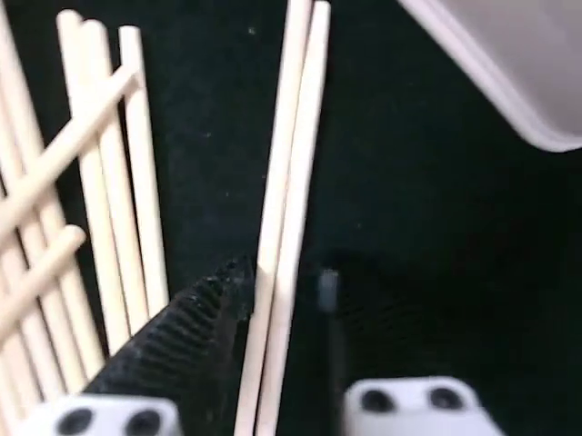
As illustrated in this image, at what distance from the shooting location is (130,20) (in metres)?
0.10

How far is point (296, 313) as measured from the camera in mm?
123

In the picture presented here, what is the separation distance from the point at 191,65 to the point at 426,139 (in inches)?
2.62

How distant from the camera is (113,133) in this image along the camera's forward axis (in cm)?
10.7

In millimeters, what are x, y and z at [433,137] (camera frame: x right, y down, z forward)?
(41, -21, 115)

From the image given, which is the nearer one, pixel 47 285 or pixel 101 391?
pixel 101 391

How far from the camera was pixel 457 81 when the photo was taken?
0.368 feet

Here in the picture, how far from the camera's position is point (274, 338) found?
123 mm

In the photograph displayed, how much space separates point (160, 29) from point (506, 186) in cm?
10.4

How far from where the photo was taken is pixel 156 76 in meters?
0.11

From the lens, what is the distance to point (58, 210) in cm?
11.1

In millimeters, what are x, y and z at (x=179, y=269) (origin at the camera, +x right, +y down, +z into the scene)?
(-30, 16, 118)

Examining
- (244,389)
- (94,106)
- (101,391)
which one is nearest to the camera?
(101,391)

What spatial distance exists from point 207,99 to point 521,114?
85 mm

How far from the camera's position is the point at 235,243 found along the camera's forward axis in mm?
118

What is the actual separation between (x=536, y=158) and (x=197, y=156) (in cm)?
9.5

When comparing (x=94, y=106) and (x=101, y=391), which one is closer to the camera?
(x=101, y=391)

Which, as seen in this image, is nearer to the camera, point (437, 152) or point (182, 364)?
point (182, 364)

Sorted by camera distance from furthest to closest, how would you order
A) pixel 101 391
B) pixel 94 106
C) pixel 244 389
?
pixel 244 389 > pixel 94 106 > pixel 101 391

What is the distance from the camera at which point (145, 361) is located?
86 millimetres

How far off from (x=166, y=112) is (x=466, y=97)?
0.266 ft

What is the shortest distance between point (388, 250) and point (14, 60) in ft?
0.36

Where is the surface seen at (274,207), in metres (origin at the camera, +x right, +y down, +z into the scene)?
(-0.003, -0.001, 0.116)
